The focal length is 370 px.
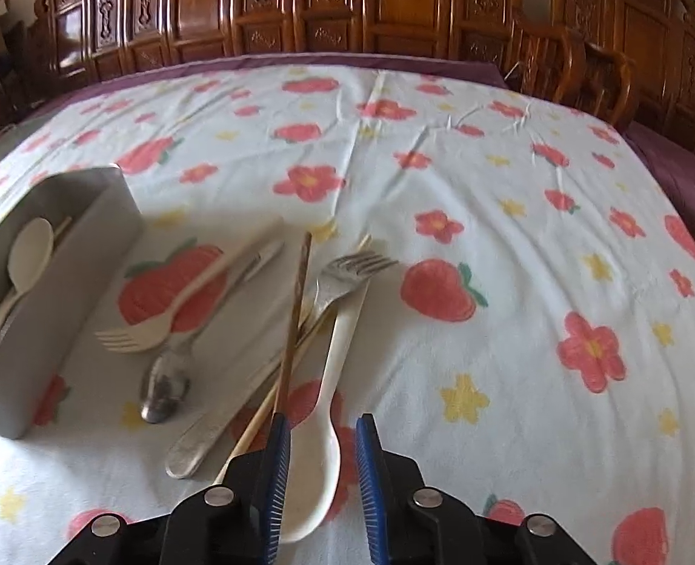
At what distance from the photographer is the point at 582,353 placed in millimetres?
193

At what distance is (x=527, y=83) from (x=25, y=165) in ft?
3.487

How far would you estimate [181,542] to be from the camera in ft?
0.178

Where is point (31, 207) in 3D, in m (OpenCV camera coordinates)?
(-0.278, -0.080, 0.240)

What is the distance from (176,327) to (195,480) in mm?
94

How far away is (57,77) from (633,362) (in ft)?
6.909

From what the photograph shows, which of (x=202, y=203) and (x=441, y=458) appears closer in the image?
(x=441, y=458)

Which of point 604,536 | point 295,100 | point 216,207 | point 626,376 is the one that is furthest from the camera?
point 295,100

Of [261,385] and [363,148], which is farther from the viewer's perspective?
[363,148]

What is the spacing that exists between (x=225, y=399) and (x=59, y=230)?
0.839ft

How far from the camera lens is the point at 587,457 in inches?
5.94

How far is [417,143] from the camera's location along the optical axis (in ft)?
1.150

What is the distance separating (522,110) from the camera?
45.2 cm

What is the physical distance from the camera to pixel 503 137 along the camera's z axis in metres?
0.377

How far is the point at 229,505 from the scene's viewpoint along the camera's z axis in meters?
0.068

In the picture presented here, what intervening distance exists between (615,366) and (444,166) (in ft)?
0.721

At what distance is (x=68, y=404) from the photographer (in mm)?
166

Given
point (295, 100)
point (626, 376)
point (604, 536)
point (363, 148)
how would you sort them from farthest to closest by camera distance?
1. point (295, 100)
2. point (363, 148)
3. point (626, 376)
4. point (604, 536)

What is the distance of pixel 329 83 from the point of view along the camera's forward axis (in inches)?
18.88

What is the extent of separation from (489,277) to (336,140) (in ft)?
0.678

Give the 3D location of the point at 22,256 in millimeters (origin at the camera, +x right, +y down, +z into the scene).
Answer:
(-260, -33, 217)

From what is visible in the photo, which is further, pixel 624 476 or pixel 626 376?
pixel 626 376

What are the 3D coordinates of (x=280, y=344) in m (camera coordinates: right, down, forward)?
(-0.036, 0.033, 0.197)
